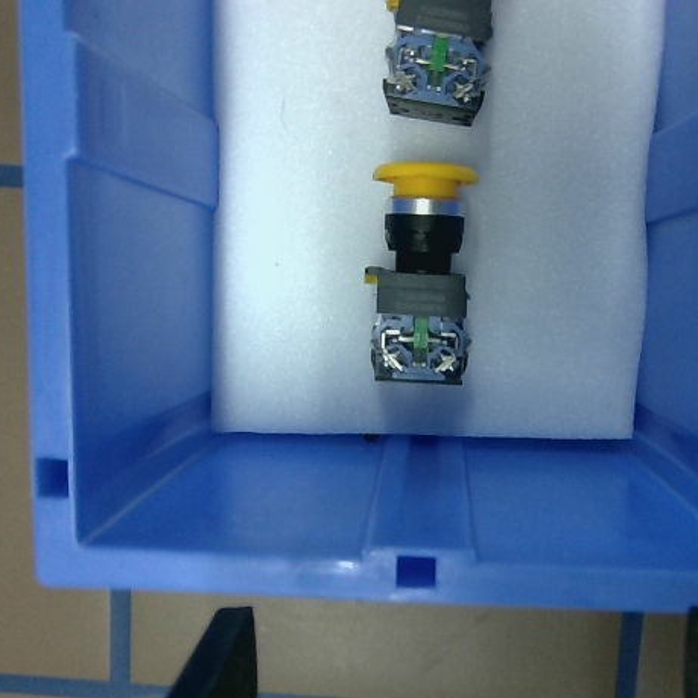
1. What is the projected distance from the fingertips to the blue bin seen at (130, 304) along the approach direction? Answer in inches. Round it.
2 inches
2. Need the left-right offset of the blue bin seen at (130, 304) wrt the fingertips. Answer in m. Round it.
left: 0.10 metres
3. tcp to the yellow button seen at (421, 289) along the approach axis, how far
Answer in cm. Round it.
10 centimetres
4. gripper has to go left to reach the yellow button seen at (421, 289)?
yes
